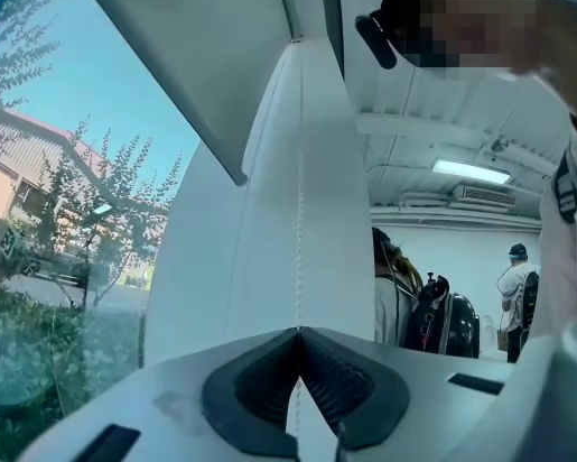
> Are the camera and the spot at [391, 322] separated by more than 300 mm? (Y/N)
Y.
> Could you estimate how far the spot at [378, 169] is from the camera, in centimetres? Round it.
That's 185 cm.
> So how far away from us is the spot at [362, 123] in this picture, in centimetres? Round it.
Estimated at 131 cm.
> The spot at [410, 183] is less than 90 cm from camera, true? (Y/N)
N.
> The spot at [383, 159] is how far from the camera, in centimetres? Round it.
Looks like 171 cm.
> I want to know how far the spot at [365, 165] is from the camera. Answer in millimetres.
Estimated at 1835 mm.
